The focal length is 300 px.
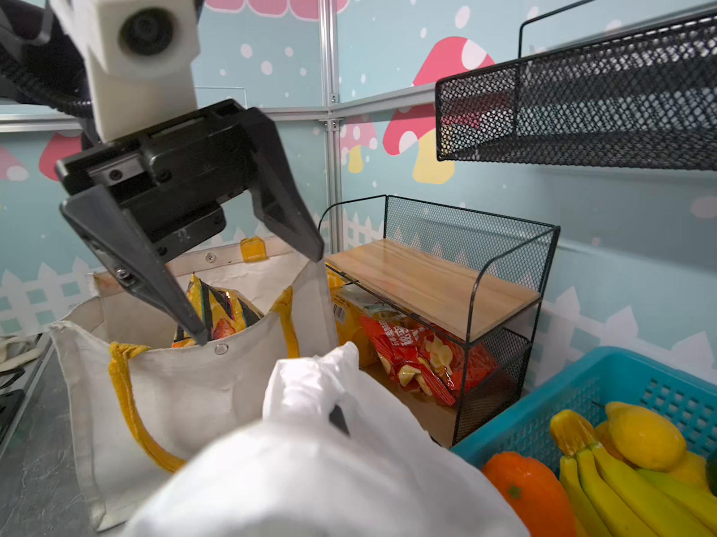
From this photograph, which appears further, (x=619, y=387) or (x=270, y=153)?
(x=619, y=387)

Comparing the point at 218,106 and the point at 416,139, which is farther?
the point at 416,139

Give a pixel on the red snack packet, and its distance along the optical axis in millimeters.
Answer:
[410,346], 423 millimeters

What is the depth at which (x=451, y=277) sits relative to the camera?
463 millimetres

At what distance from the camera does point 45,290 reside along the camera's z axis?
59.0 centimetres

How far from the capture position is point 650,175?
0.37 metres

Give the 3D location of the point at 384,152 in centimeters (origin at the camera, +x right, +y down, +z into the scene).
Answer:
(5.7, -25.9, 72.1)

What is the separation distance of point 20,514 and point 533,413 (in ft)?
1.90

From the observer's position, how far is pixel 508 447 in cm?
32.2

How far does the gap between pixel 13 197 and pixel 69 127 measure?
0.574 feet

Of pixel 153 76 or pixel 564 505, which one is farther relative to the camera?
pixel 564 505

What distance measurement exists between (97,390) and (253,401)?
5.91 inches

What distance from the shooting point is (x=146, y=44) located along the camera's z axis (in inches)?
3.72

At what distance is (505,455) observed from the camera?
283mm

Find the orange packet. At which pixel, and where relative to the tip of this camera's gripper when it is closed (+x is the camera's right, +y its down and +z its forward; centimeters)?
(350, 326), offset (-0.4, 3.8, 39.1)

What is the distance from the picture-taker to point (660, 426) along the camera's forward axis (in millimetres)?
339

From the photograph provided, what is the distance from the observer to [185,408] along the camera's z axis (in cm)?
28.5

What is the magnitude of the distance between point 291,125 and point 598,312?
73.7cm

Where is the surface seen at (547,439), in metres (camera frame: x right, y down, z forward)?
(0.202, 0.173, 0.361)
